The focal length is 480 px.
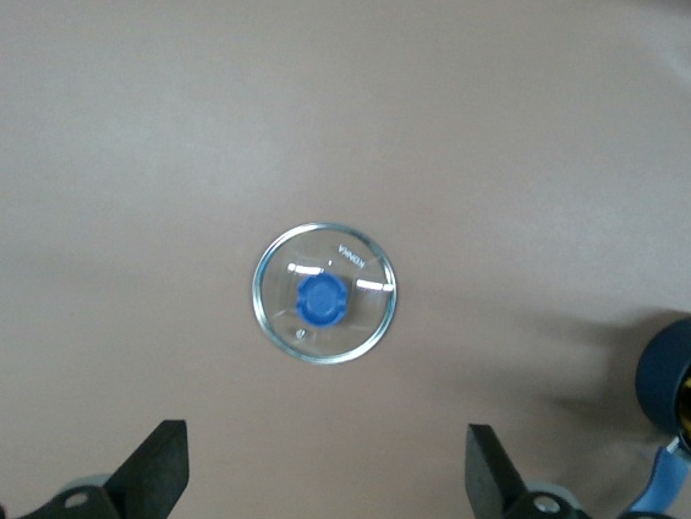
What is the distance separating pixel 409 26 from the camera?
0.55 metres

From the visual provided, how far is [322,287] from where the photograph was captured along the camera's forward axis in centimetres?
53.2

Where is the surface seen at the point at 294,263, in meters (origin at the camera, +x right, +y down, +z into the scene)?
(-0.062, 0.005, 0.577)

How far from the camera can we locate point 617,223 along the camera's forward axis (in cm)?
56.1

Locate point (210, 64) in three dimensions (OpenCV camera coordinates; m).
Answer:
(-0.156, -0.227, 0.559)

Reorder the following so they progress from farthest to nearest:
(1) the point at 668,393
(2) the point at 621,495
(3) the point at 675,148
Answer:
(2) the point at 621,495, (3) the point at 675,148, (1) the point at 668,393

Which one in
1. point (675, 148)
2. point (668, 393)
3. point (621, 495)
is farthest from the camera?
point (621, 495)

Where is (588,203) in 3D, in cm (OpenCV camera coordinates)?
(29.2, -6.7, 56.0)

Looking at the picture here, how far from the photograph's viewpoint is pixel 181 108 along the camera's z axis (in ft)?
1.85

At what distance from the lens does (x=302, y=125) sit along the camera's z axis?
1.844 feet

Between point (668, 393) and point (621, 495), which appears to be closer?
point (668, 393)

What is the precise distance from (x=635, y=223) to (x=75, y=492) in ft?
2.03

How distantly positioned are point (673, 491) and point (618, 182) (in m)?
0.35

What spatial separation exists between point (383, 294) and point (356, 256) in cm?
5.7

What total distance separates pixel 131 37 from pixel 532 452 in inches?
27.57

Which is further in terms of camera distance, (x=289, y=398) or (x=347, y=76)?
(x=289, y=398)

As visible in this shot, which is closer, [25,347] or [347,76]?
[347,76]

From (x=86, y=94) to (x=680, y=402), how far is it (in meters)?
0.78

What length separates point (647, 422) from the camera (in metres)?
0.58

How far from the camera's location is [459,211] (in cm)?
56.6

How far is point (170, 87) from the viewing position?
22.15 inches

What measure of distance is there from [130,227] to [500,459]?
1.813 feet

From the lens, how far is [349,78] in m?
0.56
